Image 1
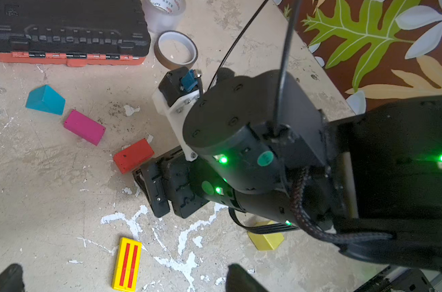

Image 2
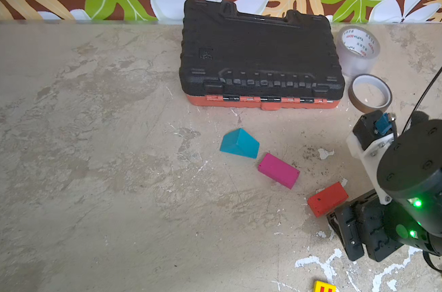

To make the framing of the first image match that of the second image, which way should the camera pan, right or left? left
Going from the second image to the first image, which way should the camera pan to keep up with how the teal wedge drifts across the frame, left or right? left
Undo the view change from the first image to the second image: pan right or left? right
